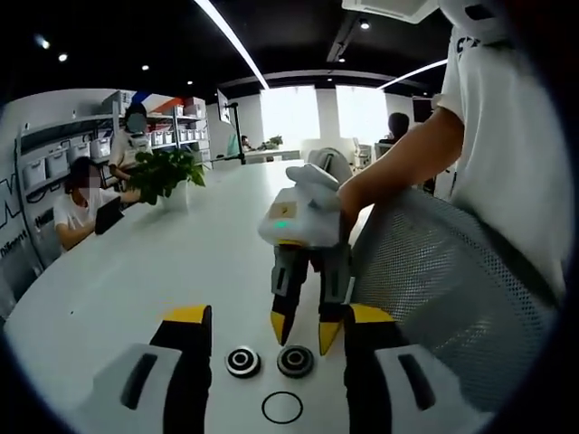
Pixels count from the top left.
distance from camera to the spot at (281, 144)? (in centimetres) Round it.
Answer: Around 451 cm.
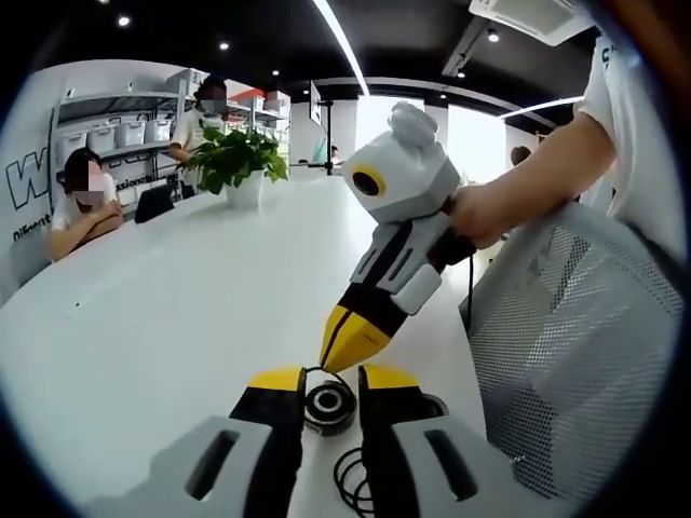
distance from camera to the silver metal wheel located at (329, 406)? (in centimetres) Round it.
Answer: Around 14 cm.
